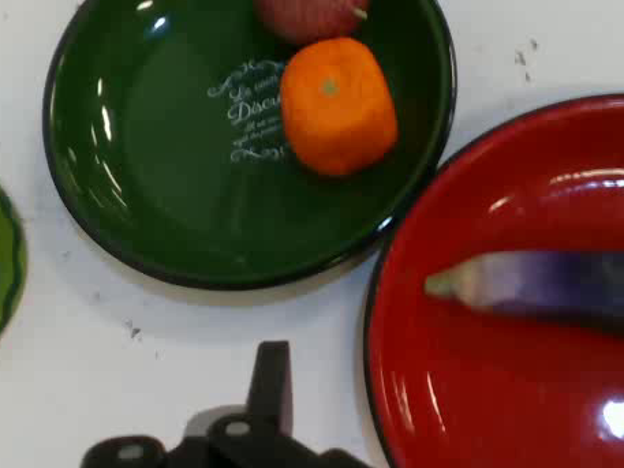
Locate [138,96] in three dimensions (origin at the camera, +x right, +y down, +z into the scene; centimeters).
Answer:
(-10.1, -8.0, 48.0)

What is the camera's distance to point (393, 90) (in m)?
0.452

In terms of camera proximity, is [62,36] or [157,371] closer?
[157,371]

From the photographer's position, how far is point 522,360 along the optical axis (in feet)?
1.304

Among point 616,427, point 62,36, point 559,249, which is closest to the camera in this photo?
point 616,427

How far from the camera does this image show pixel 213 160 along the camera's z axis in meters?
0.461

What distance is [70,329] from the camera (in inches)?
17.48

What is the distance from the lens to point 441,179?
0.399 metres

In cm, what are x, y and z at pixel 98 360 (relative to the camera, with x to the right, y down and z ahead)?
(-11.1, 6.6, 43.6)

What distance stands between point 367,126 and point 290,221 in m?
0.069

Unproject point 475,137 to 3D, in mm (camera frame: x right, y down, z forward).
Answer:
(88, -52, 441)

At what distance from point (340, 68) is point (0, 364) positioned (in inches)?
9.35

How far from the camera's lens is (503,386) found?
39.5 cm

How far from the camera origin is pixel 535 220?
1.366 feet

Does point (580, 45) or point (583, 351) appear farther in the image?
point (580, 45)

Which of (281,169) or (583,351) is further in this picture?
(281,169)

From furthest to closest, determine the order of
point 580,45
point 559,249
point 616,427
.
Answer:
point 580,45 → point 559,249 → point 616,427

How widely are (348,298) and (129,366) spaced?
0.119 metres

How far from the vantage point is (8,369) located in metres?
0.443

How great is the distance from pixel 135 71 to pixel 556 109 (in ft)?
0.787

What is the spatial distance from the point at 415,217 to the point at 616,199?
10.4 centimetres

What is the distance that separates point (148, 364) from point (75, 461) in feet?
0.190

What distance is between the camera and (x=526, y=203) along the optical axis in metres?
0.418
